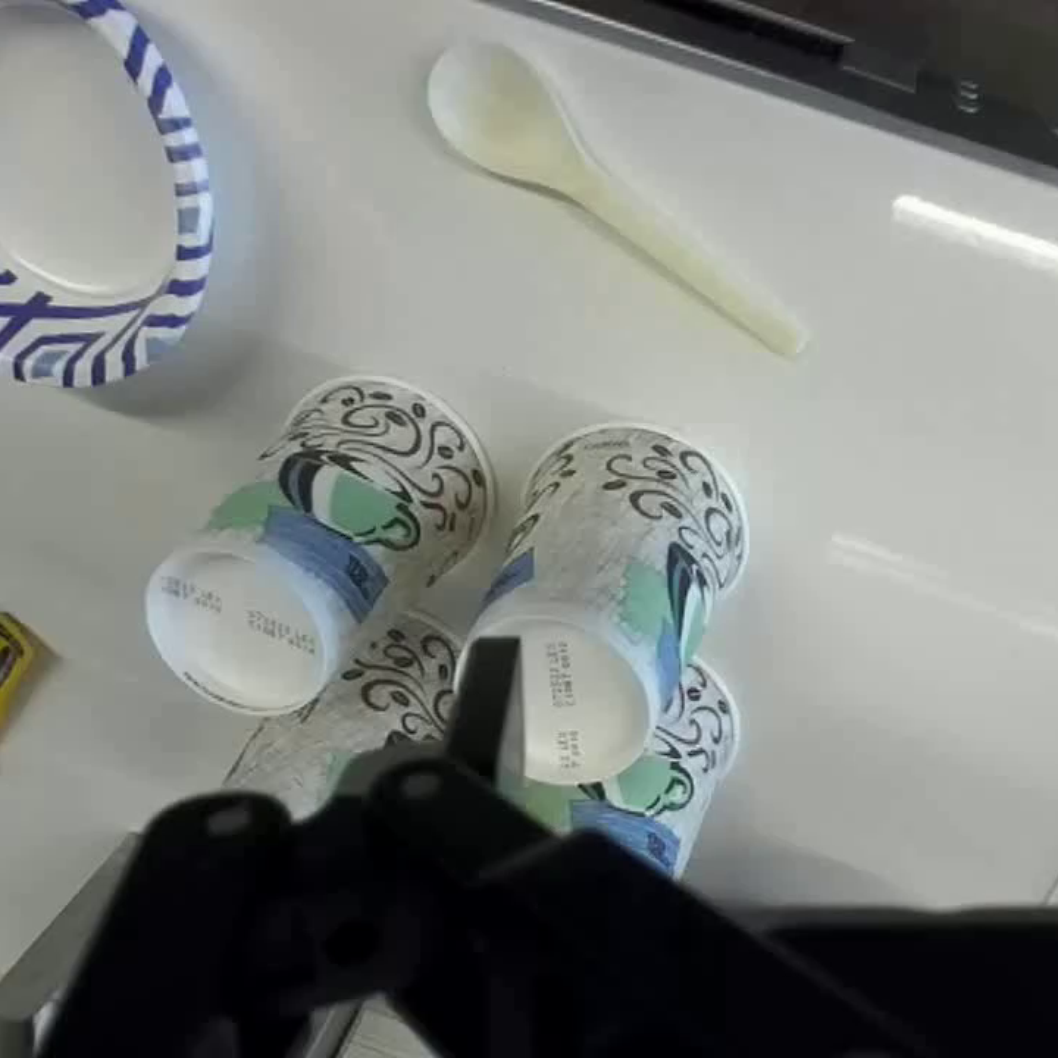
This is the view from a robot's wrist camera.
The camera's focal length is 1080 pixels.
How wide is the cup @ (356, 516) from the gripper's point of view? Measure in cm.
6.3
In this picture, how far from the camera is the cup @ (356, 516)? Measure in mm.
340
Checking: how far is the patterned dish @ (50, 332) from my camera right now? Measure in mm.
399
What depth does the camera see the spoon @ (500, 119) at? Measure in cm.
34.6
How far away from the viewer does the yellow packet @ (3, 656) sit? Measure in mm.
508
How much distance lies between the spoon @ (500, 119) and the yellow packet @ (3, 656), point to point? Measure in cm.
35.4
